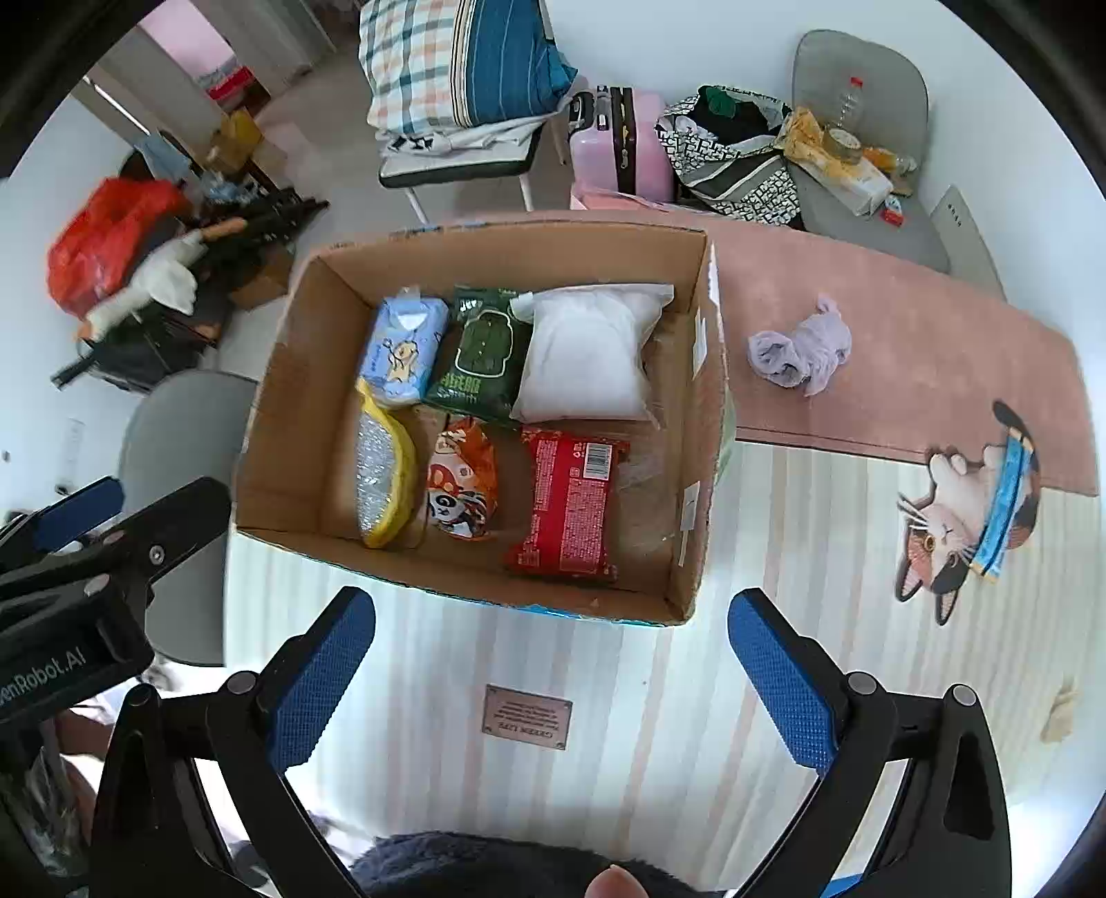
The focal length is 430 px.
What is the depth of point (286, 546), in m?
0.246
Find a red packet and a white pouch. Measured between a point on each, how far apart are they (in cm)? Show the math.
Red packet: at (574, 469), depth ≈ 29.0 cm
White pouch: at (581, 369), depth ≈ 28.1 cm
Offset across the image ≈ 6.8 cm
Depth offset = 29.0 - 28.1 = 0.9 cm
Total distance = √(offset across the image² + depth offset²) = √(6.8² + 0.9²) = 6.9 cm
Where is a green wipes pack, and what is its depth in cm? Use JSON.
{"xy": [482, 360], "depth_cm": 31.5}
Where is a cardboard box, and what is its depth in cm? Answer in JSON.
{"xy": [297, 497], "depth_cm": 32.5}
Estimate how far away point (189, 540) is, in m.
0.079
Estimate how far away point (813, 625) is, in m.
0.273
